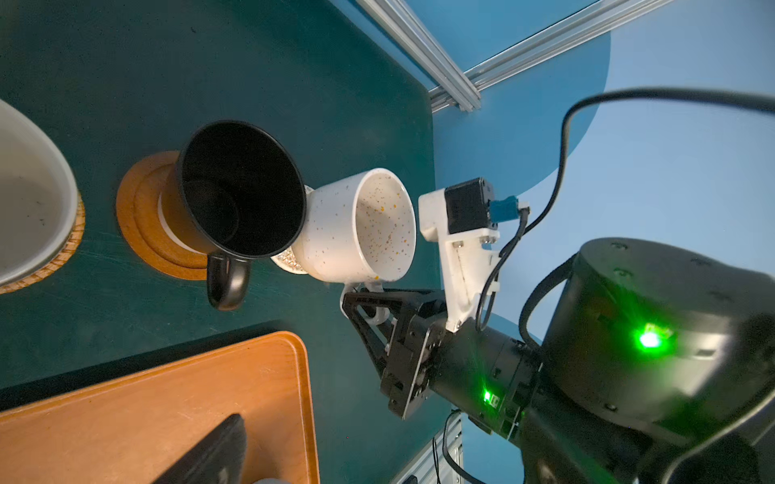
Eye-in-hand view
(1) Depth estimate for the black cup, please. Answer in cm.
Solution: It's 26.9 cm away.
(2) Along the viewing direction, how far away is the wooden coaster located at [184, 264]? Answer in cm.
Solution: 24.3 cm, roughly.
(3) Determine whether the black cup is positioned to the right of the gripper in the frame. (yes/no)
Solution: No
(4) Should the TCP slide left or right to align with the wooden coaster located at [184, 264]?
Solution: From what I can see, left.
(5) in gripper-cam coordinates, is the black cup an up move or a down move?
Solution: Looks like up.
